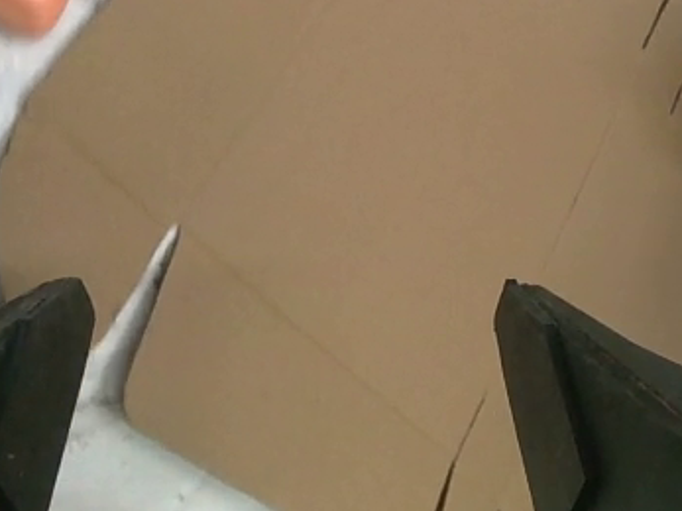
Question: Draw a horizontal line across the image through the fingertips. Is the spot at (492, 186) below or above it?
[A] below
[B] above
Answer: [B] above

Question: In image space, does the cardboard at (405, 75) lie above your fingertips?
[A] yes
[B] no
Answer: [A] yes

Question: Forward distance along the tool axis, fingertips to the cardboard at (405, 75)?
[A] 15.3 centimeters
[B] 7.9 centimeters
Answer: [A] 15.3 centimeters

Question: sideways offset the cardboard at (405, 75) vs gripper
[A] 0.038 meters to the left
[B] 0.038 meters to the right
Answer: [B] 0.038 meters to the right

